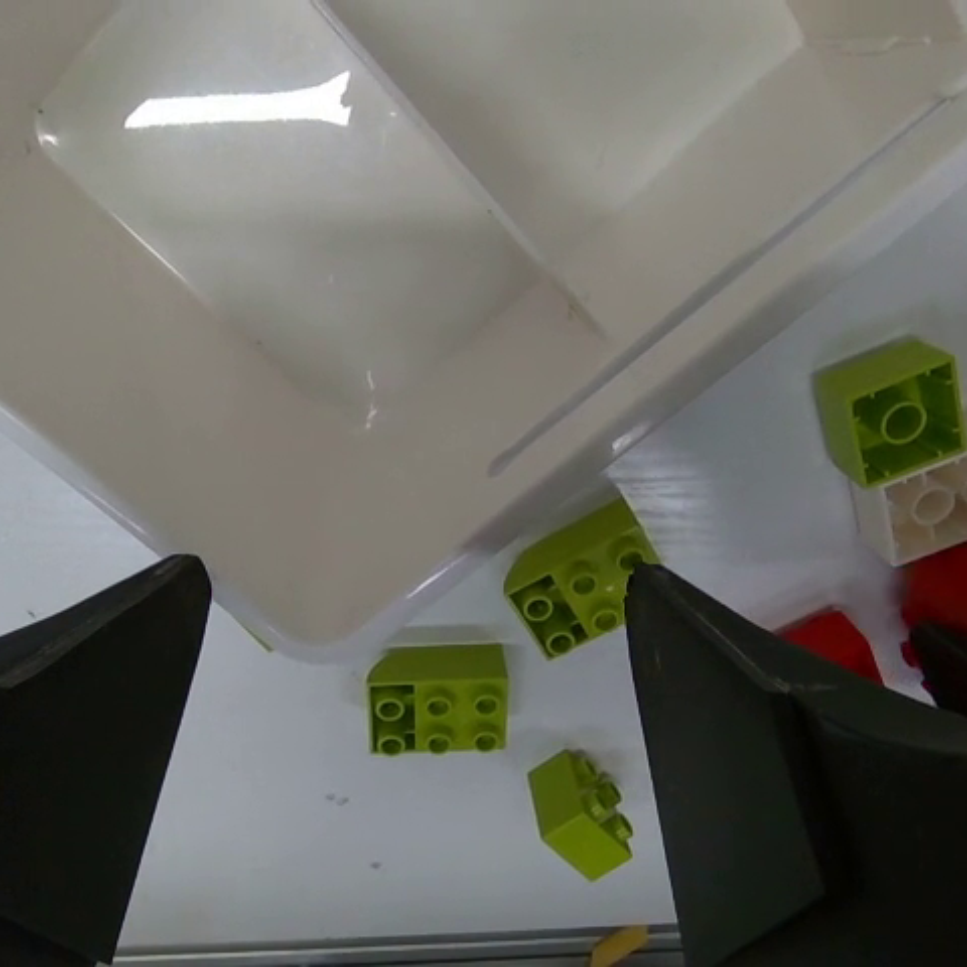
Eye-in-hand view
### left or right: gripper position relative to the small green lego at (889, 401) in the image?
Left

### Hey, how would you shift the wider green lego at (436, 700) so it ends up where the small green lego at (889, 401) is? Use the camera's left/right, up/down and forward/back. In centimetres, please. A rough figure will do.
Right 13 cm, up 9 cm, back 3 cm

